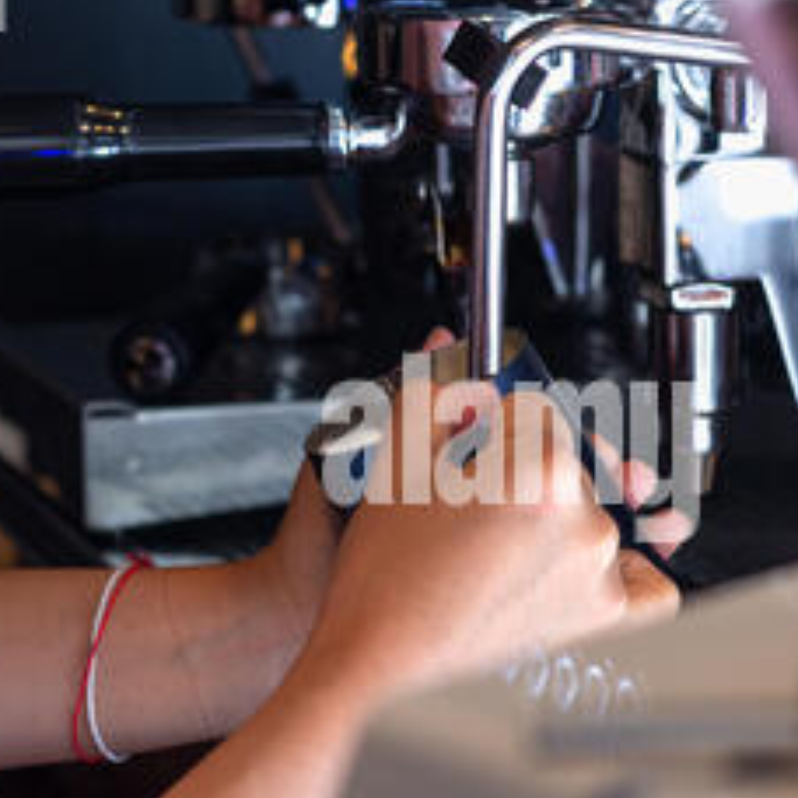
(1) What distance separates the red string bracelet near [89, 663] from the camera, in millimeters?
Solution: 917 millimeters
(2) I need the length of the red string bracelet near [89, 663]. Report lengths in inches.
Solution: 2.6 inches
